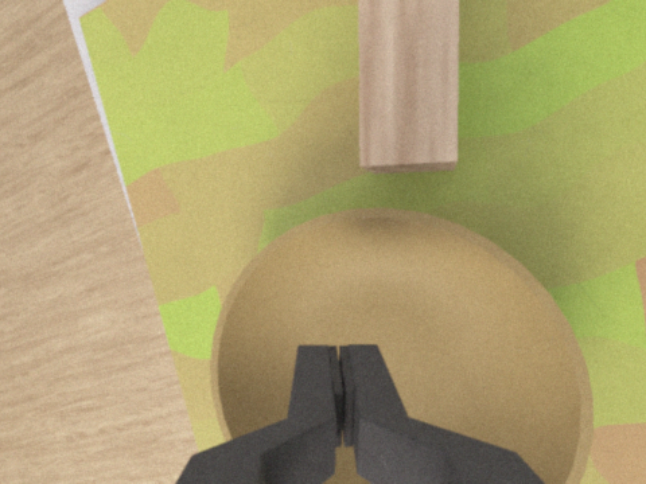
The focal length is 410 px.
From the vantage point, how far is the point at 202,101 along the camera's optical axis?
6.62 inches

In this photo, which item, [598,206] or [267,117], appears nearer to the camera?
[598,206]

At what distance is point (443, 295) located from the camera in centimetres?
14.2

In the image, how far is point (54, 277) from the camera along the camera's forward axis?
107.6 centimetres

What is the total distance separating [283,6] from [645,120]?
128mm

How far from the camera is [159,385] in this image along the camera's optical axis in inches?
39.60

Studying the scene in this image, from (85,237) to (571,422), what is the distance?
1.15 metres

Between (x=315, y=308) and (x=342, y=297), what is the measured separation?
1.1cm

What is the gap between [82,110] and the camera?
1008mm

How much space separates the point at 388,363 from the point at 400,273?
3.4cm

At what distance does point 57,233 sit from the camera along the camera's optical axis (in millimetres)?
1062

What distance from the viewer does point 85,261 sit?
3.419 ft

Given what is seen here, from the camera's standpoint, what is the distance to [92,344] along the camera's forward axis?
3.468 ft

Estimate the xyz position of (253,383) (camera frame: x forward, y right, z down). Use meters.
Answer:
(0.154, -0.027, 0.054)

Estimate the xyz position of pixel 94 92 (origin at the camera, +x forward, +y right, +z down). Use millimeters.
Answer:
(185, -107, -70)
